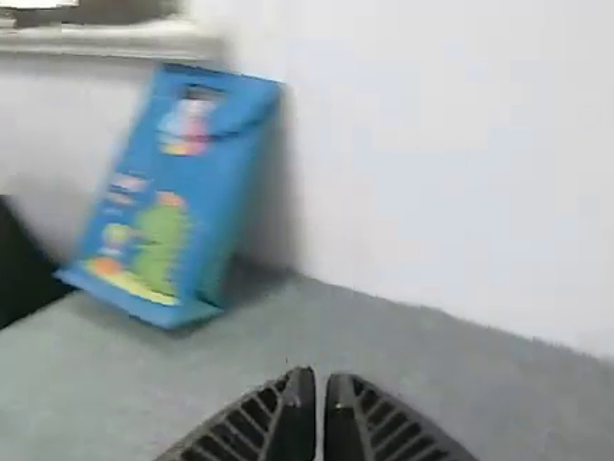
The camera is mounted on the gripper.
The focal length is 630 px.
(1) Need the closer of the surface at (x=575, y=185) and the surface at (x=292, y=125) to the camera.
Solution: The surface at (x=575, y=185).
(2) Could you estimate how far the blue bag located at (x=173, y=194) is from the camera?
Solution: 0.653 metres.
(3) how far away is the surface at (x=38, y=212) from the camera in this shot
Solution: 1.058 metres.
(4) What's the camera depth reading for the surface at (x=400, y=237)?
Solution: 0.607 metres.
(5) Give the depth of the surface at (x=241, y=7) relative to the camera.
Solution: 0.643 metres.
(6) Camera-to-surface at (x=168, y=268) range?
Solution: 0.626 metres.
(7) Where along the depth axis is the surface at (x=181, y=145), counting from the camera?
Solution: 0.666 metres.
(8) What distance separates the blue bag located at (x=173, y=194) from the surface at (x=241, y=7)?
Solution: 0.195 metres.
